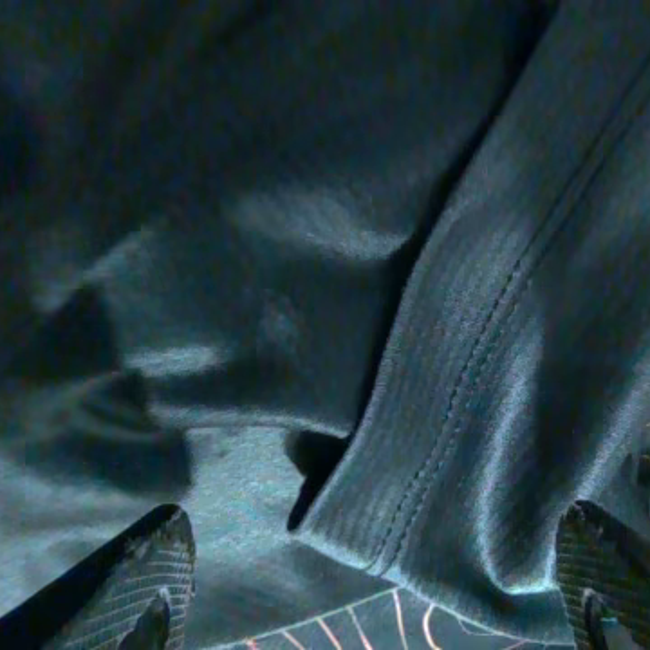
**Left of the end effector or right of it, where's the jersey at x=463, y=363? Tell me briefly.**
Looks like right.

**Measured only along the gripper's pointing direction, how far away from the fingertips is the jersey at x=463, y=363 (cm)? Tell me briefly.**
1.5 cm more.

**How far do you have to raise or lower the gripper, in its own frame, to point straight at the jersey at x=463, y=363 (cm)? Answer in a sentence.**
Move 2.3 cm up.

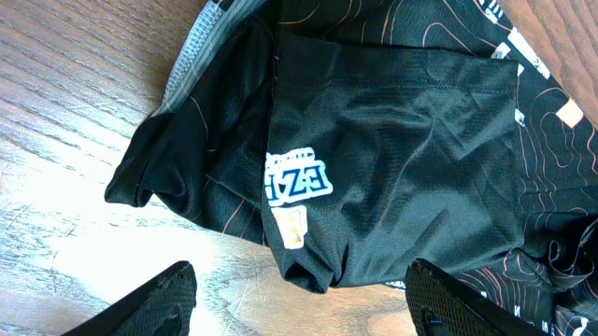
**Measured only along the gripper's pointing direction, how far away from the fingertips is the orange logo (cm)? Tell me briefly.**
3.7 cm more.

